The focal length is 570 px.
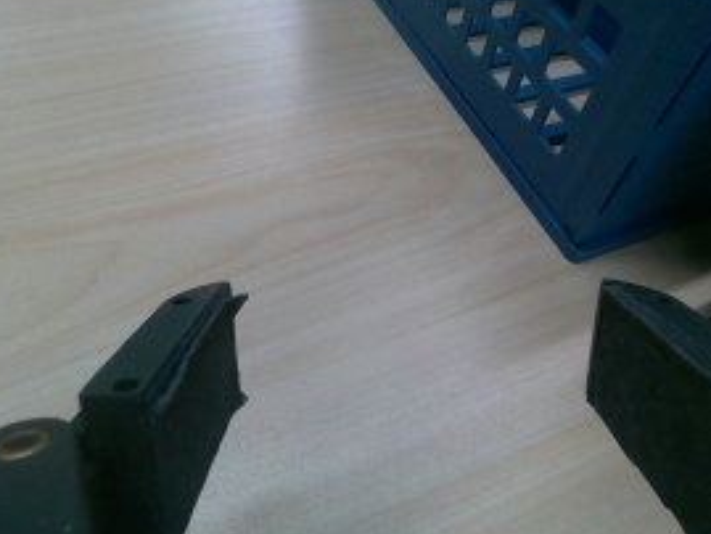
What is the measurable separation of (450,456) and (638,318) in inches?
3.15

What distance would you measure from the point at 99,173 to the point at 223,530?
0.124 m

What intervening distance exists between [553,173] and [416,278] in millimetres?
59

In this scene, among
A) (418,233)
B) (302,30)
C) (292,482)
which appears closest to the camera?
(292,482)

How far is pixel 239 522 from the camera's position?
135 millimetres

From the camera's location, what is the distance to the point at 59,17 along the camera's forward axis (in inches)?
9.39

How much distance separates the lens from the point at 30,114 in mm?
204

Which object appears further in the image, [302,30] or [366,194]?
[302,30]

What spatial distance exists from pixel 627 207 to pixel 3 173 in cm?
20.5

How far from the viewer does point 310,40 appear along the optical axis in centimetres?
25.1

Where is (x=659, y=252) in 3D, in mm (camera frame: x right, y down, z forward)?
(110, -5, 206)

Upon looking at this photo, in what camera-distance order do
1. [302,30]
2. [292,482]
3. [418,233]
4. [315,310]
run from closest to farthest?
[292,482] < [315,310] < [418,233] < [302,30]

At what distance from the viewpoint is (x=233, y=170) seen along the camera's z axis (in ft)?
0.661

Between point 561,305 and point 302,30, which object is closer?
point 561,305

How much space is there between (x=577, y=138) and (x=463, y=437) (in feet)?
0.319

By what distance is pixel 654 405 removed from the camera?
3.23 inches

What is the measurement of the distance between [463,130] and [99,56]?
14.7 centimetres

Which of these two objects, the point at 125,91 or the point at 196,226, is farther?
the point at 125,91

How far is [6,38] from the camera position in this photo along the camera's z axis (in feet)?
0.741

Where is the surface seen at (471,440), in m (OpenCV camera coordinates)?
(0.032, 0.047, 0.155)

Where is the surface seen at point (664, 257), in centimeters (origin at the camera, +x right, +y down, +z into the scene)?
(11.1, -0.3, 20.4)

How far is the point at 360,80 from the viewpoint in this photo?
239 millimetres

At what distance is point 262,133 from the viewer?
0.702 feet
